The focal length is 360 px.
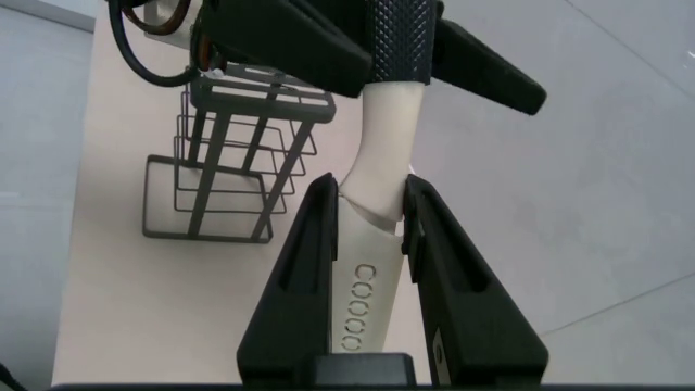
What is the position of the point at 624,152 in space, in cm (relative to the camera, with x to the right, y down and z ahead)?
(35.6, -5.6, 44.5)

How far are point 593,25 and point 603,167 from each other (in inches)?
7.97

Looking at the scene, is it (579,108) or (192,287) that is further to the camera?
(579,108)

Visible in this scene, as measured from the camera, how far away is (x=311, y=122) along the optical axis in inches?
12.09

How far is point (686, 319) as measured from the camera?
1.273 feet

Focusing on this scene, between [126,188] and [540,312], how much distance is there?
1.926 feet

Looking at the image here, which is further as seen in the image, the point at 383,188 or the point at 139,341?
the point at 139,341

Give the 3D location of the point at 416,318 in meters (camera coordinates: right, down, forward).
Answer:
(0.090, 0.156, 0.449)

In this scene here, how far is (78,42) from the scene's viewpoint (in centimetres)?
153.0

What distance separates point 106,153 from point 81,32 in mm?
1640

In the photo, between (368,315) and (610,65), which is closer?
(368,315)

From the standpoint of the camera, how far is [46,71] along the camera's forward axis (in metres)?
1.397

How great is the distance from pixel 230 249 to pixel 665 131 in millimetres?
522

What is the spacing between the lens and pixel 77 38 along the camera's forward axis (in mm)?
1545

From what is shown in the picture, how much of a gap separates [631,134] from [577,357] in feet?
1.015

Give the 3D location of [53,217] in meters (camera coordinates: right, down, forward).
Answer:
(-0.901, 0.066, 1.081)

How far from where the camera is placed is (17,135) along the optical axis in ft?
3.968

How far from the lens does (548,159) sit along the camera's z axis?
0.533 meters

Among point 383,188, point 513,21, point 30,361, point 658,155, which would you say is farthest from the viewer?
point 30,361

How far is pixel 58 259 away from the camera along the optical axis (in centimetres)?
101.9

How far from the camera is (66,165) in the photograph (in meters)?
1.191

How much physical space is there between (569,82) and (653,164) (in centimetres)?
16.5

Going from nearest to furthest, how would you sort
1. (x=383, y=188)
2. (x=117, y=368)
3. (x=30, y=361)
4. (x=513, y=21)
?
1. (x=383, y=188)
2. (x=117, y=368)
3. (x=513, y=21)
4. (x=30, y=361)
